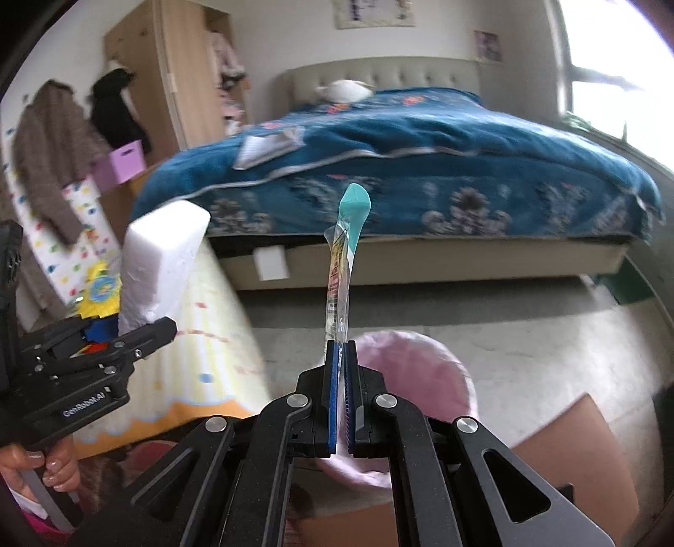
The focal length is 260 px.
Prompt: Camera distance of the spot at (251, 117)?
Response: 208.9 centimetres, roughly.

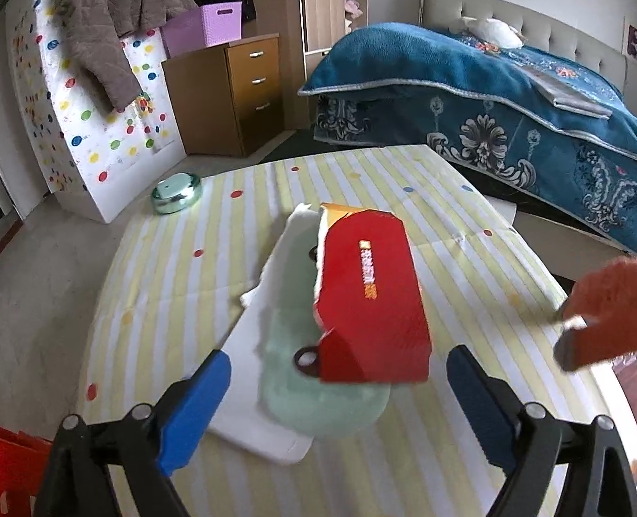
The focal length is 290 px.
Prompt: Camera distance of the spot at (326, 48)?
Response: 134.9 centimetres, roughly.

